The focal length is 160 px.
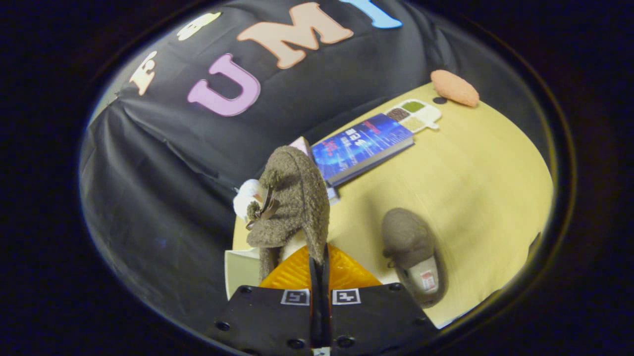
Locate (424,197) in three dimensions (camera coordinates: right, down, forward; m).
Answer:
(0.225, 0.032, 0.305)

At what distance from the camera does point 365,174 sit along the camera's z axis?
1.429ft

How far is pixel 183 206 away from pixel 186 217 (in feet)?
0.223

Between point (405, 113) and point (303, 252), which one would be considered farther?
point (405, 113)

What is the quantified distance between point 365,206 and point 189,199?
33.68 inches

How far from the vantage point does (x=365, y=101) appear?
66.1cm

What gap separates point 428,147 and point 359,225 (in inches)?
11.69

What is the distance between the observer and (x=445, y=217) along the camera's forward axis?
9.88 inches

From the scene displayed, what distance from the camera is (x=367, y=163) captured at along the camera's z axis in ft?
1.317

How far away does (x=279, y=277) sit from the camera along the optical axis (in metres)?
0.085

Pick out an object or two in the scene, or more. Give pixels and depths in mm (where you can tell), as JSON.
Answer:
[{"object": "fuzzy brown shoe", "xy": [292, 198]}, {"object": "orange storage box", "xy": [342, 274], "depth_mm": 89}, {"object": "small divided tray", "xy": [416, 114], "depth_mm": 420}, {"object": "blue book", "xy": [364, 143], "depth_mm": 425}]

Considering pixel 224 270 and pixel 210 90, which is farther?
pixel 224 270

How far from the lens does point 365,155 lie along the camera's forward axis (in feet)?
1.302

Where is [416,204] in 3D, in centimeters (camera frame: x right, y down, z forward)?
(20.6, 4.9, 30.9)

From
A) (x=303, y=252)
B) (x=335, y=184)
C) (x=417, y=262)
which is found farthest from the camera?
(x=335, y=184)

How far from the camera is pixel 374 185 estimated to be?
0.401 meters

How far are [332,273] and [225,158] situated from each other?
918 mm

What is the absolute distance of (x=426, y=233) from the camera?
207 millimetres
